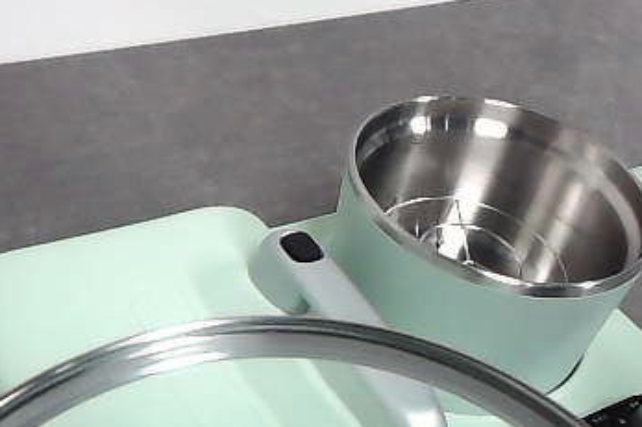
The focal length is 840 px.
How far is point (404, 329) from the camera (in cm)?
40.8
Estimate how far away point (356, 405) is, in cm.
36.8
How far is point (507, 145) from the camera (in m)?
0.48
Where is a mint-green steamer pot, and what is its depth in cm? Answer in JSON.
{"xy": [494, 231], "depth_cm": 49.3}
